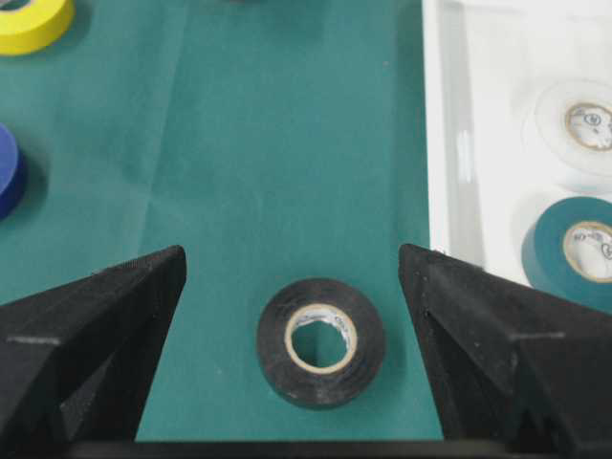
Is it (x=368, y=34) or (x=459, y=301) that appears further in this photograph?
(x=368, y=34)

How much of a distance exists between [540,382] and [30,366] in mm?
67

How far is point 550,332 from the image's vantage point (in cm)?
9.1

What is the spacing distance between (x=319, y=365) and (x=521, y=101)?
0.22 m

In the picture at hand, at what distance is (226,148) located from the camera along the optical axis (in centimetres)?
37.6

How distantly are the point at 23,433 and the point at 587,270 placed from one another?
0.33m

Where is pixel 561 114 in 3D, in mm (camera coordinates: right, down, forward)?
(160, -77, 382)

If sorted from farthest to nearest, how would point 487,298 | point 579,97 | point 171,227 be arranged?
1. point 579,97
2. point 171,227
3. point 487,298

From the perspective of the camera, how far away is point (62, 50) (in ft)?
1.31

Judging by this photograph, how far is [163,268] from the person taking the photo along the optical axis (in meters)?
0.14

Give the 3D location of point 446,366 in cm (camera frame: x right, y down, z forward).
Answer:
(2.9, 2.6, 12.5)

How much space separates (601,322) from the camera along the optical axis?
0.307 ft

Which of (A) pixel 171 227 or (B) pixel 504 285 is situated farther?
(A) pixel 171 227

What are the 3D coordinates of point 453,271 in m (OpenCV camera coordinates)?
(0.030, 0.006, 0.124)

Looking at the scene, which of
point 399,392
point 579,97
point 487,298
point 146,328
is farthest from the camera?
point 579,97

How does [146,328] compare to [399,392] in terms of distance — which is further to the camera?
[399,392]

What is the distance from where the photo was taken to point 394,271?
34.8 cm

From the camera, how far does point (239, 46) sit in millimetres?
412

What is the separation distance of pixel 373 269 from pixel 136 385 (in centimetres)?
23.5

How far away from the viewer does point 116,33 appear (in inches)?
16.13

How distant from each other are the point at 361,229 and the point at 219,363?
0.363 feet

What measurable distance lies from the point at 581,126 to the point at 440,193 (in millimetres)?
113

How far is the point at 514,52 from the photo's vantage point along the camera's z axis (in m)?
0.42
